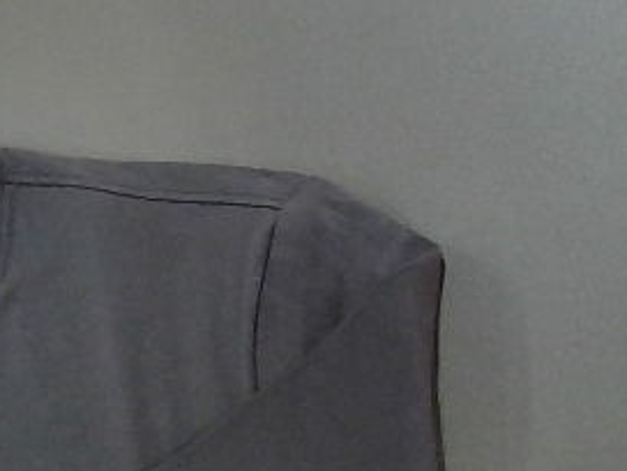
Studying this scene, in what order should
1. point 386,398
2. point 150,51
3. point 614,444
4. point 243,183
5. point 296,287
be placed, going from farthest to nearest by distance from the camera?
1. point 150,51
2. point 243,183
3. point 296,287
4. point 386,398
5. point 614,444

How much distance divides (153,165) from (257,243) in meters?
0.059

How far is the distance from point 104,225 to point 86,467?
9.0 centimetres

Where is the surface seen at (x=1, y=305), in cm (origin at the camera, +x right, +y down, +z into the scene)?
(-11.8, 2.7, 41.7)

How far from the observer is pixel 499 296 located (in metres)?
0.336

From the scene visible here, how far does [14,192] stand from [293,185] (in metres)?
0.121

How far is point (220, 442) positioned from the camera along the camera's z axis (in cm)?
36.0

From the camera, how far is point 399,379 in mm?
335

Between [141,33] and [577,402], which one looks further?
[141,33]

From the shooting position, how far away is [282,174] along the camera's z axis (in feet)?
1.253

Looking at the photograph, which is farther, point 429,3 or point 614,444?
point 429,3

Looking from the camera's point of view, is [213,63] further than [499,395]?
Yes

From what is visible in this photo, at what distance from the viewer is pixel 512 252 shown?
338 mm

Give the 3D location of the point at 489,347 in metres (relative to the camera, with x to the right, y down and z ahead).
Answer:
(0.056, 0.035, 0.332)

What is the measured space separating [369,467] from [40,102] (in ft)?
0.677

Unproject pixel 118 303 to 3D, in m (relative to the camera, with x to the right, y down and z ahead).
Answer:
(-0.070, 0.025, 0.395)

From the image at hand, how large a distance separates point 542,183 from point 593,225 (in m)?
0.022

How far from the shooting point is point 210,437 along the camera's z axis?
14.27 inches

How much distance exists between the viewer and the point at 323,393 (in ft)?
1.137

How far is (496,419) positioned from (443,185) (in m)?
0.081

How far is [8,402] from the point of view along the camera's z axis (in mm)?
403

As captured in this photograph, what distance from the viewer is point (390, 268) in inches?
13.76

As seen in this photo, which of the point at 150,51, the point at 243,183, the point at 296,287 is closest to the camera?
the point at 296,287
